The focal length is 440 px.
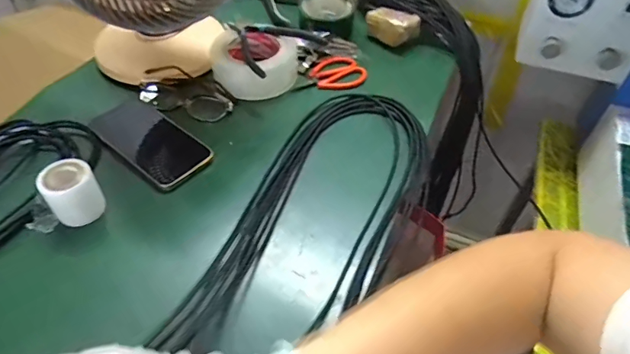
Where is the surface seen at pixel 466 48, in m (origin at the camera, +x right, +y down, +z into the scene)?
(0.243, -0.206, 0.707)

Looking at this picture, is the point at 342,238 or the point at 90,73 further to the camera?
the point at 90,73

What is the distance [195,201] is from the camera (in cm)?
51.9

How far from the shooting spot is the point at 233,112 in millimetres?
600

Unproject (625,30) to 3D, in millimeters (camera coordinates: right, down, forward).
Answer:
(440, -208, 623)

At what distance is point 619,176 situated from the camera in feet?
1.959

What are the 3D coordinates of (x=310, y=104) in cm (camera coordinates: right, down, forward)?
(-0.6, -10.0, 60.5)

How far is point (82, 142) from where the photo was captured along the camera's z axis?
1.770ft

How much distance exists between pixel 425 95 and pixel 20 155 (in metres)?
0.575

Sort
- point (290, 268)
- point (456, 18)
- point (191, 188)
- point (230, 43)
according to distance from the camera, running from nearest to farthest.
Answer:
1. point (290, 268)
2. point (191, 188)
3. point (230, 43)
4. point (456, 18)

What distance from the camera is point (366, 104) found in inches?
23.44

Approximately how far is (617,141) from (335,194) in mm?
444

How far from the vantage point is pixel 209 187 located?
0.527 metres

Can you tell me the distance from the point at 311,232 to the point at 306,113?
186 mm

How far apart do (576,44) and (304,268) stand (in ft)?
1.828

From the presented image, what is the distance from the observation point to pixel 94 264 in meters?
0.479

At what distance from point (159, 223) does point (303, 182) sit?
0.562 ft

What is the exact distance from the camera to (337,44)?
27.21 inches

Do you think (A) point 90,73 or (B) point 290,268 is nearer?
(B) point 290,268

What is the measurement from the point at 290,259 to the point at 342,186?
112 millimetres

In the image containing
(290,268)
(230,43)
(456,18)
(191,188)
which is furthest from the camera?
(456,18)

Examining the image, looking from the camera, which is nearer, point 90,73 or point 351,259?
point 351,259

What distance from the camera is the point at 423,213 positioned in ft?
2.046
